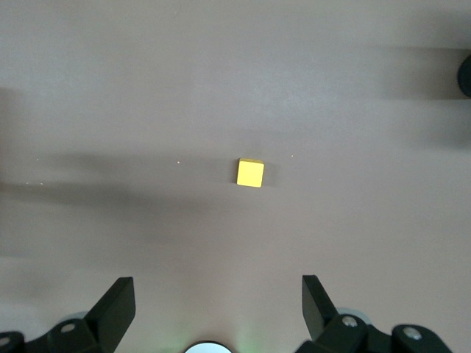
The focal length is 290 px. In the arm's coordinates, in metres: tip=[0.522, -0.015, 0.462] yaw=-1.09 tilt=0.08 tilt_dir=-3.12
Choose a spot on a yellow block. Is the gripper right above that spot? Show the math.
Yellow block: at (251, 168)
Going straight down, the gripper lands at: (237, 165)
Offset right in the picture ≈ 0.028 m
Offset up in the picture ≈ 0.000 m
Picture right, in the arm's axes = (cos(yaw), sin(yaw)) = (cos(-1.09), sin(-1.09)) = (0.462, -0.887)
Picture up, in the arm's axes = (-sin(yaw), cos(yaw)) = (0.887, 0.462)
Move = offset right × picture right + offset up × picture up = 0.028 × (0.462, -0.887) + 0.000 × (0.887, 0.462) = (0.013, -0.025) m
Goal = tip + move = (0.522, -0.015) + (0.013, -0.025) = (0.535, -0.040) m
Length of the move = √(0.013² + (-0.025)²) = 0.028 m
Lined up (within 0.02 m)? 0.028 ≥ 0.02, so no
